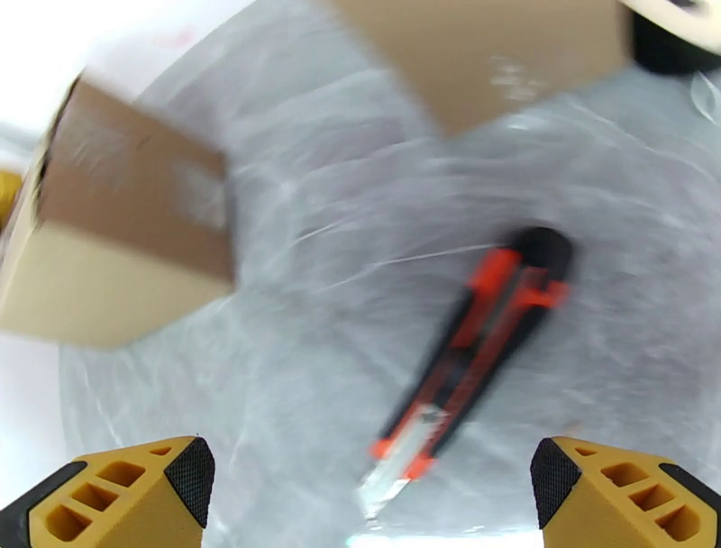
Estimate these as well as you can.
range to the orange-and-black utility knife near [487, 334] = 17 cm.
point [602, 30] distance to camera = 13 cm.
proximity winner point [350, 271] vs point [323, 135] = Point [350, 271].
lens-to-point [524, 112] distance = 19 cm.
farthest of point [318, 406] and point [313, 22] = Point [313, 22].
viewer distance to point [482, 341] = 17 cm.
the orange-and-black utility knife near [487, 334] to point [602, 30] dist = 17 cm.
